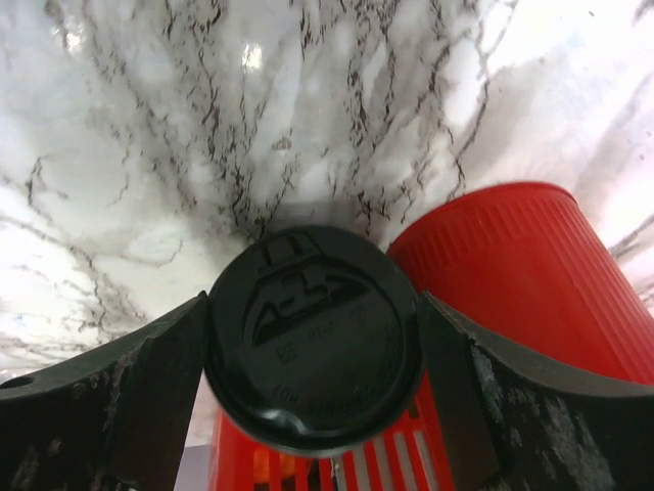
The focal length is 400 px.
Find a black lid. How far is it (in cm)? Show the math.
Location: (314, 358)
Edges: (313, 226), (313, 454)
Apparent size = 454 - 226 = 228 px
True size: about 8.3 cm
Depth = focal length * true size / apparent size = 400 * 8.3 / 228 = 14.6 cm
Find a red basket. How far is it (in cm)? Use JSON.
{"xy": [512, 255], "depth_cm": 16.1}
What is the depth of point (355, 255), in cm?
16.0
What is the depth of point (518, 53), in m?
0.12
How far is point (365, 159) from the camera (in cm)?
15.2
